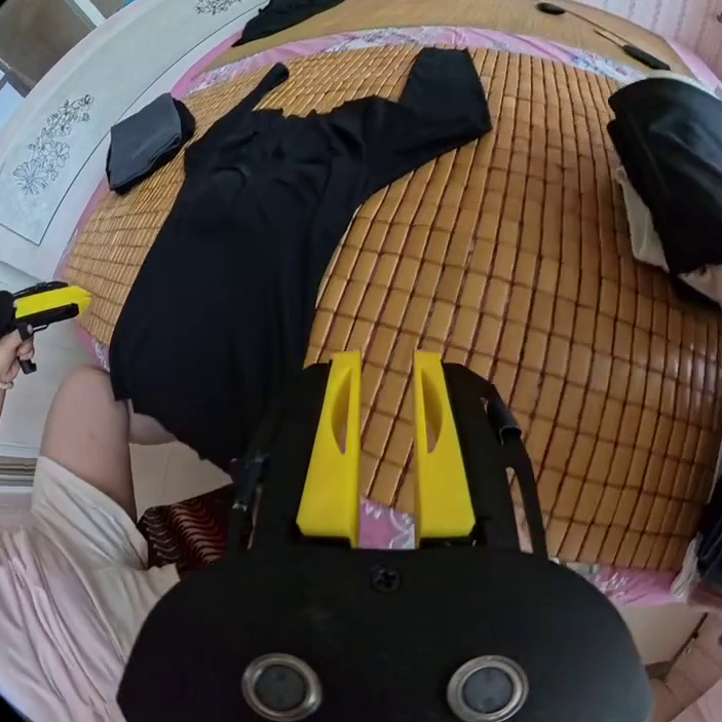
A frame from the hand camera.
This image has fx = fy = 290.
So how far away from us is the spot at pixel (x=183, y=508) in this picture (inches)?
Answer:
Approx. 18.0 inches.
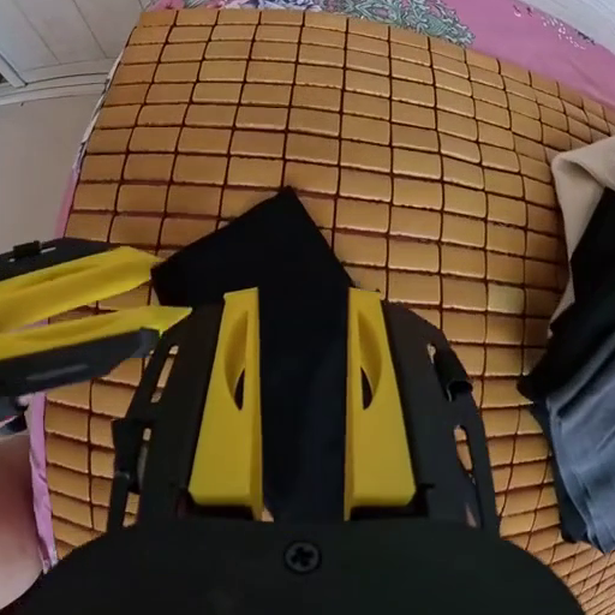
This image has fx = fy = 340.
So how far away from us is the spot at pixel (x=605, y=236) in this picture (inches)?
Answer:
Approx. 8.6 inches.
